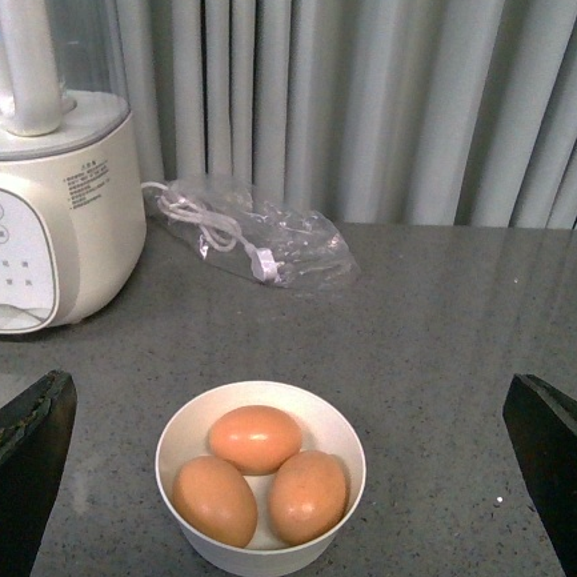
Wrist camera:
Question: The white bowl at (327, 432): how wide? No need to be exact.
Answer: ~12 cm.

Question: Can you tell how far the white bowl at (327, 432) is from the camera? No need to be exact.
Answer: ~33 cm.

